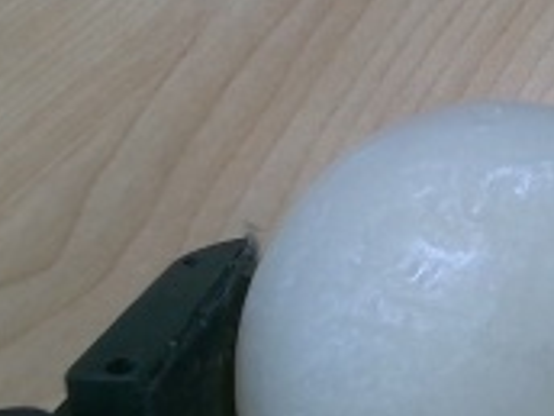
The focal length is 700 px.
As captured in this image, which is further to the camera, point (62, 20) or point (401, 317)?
point (62, 20)

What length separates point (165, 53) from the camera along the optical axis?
163mm

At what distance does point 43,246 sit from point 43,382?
0.088 ft

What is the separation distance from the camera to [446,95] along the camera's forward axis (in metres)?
0.145

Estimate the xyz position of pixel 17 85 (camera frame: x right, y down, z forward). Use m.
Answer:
(-0.054, -0.026, 0.166)

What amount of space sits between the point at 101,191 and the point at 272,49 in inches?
1.84

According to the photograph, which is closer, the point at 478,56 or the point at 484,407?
the point at 484,407

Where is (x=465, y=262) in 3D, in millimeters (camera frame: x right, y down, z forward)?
(19, 5, 68)

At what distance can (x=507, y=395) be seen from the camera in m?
0.063

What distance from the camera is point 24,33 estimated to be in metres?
0.172

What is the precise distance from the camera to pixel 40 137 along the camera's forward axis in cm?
15.9

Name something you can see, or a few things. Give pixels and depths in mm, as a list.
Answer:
- white ball (516, 359): 63 mm

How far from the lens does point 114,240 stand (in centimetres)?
14.5

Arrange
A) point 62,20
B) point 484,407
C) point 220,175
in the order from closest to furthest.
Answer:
point 484,407 < point 220,175 < point 62,20

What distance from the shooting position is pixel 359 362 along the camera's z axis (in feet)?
0.225

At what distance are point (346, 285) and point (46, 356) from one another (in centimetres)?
8.4

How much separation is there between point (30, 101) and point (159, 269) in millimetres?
51

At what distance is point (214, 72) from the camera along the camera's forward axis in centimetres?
15.8
